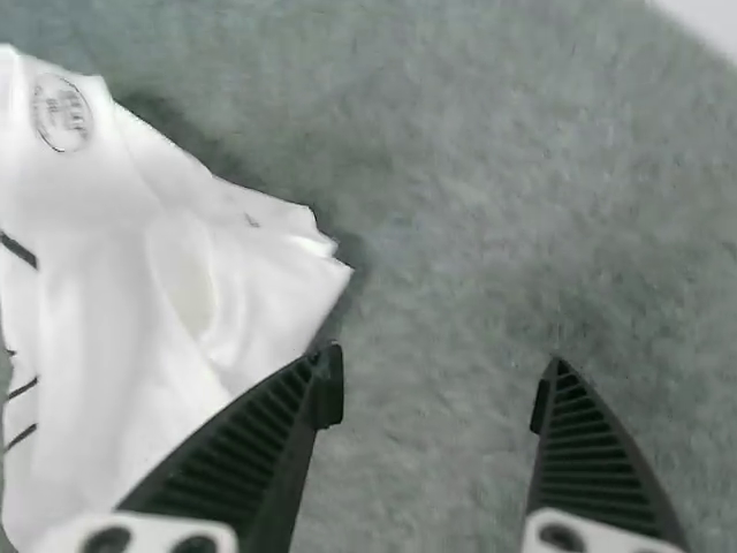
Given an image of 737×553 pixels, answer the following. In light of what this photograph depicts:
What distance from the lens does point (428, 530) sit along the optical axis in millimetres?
262

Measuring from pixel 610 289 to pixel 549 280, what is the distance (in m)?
0.034

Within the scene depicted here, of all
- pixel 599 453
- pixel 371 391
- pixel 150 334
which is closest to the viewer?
pixel 599 453

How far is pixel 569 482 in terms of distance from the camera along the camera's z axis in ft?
0.283

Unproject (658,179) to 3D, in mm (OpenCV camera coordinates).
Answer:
(156, -55, 293)

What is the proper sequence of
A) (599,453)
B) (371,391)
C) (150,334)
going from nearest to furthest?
(599,453)
(150,334)
(371,391)

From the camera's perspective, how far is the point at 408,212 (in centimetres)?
27.9

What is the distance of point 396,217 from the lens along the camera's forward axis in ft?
0.911

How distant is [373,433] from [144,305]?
126 mm

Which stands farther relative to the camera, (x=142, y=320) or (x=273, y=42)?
(x=273, y=42)

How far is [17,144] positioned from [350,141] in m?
0.150

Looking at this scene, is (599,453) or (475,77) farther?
(475,77)

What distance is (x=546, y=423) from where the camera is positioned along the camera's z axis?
0.101 metres

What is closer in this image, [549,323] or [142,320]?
[142,320]

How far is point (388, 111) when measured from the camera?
28.4cm

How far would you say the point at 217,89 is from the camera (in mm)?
277

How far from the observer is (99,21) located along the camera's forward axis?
27.6cm

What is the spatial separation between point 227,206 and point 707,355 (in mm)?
265

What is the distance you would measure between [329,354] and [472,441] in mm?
168

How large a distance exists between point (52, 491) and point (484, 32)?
31.1cm

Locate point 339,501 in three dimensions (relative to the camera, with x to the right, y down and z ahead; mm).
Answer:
(-21, 112, 259)

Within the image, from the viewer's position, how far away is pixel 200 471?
0.087 m

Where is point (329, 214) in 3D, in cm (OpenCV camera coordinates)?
(-2.7, -3.3, 27.5)
